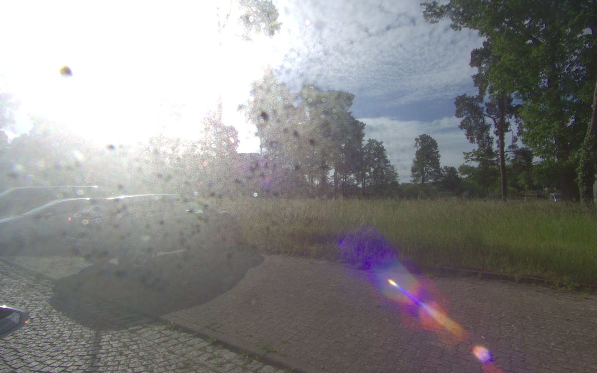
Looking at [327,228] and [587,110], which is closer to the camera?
[327,228]

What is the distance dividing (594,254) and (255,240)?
24.7ft

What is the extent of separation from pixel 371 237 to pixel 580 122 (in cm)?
2304

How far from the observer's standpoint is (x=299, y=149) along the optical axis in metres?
68.6

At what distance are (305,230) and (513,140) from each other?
3979cm

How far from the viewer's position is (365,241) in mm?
7585

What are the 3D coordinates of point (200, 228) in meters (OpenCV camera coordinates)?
(-2.50, 0.89, 7.76)

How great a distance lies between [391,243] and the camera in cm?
719

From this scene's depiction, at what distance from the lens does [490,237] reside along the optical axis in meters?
7.66

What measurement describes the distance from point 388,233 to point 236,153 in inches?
2564

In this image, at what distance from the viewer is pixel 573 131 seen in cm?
2086

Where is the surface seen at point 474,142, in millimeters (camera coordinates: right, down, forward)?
(23653, -6452, 41203)

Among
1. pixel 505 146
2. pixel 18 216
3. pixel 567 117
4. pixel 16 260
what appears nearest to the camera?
pixel 16 260

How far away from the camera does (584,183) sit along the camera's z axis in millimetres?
19153

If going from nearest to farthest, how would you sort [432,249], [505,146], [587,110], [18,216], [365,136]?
[432,249]
[18,216]
[587,110]
[505,146]
[365,136]

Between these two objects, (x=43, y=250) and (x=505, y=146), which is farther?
(x=505, y=146)

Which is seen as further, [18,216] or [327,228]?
[18,216]

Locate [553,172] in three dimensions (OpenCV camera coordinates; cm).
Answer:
(1908, -141, 2282)

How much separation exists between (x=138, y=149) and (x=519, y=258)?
85.4 m

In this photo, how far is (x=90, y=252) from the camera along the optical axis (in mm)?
5963

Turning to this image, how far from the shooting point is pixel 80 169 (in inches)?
1736

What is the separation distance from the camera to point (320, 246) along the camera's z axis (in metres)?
8.29

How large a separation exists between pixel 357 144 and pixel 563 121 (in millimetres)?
33226
